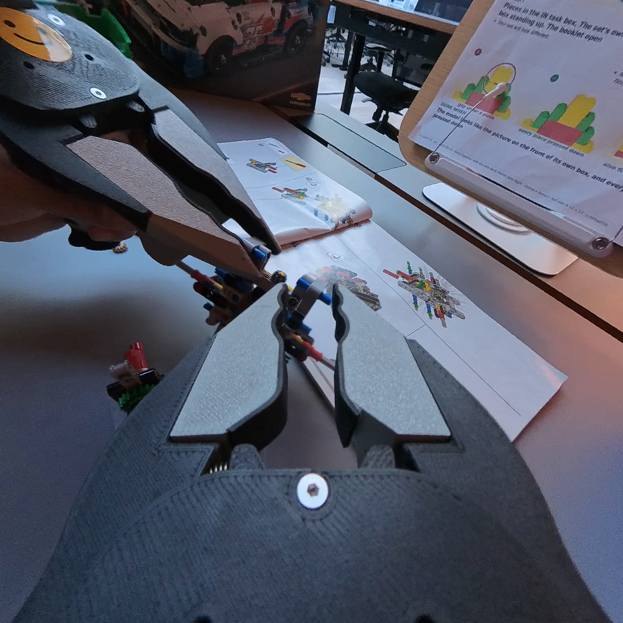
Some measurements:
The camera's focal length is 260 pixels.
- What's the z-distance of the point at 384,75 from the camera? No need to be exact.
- 81 in
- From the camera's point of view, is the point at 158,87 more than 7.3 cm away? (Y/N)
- Y
